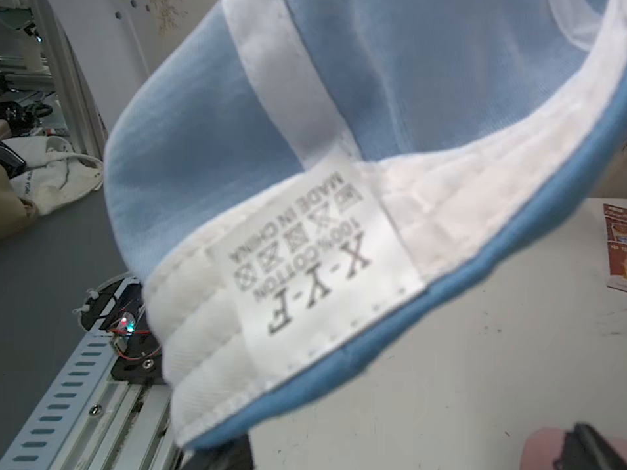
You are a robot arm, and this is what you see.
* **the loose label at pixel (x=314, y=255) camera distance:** 8.8 cm
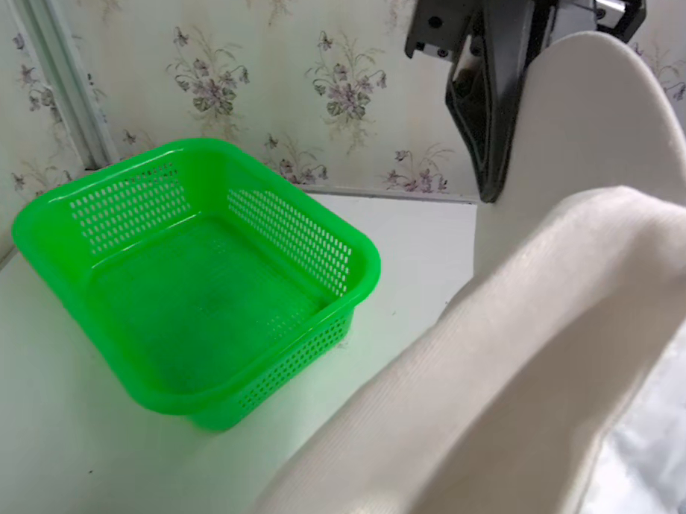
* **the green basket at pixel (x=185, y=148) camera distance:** 70.7 cm
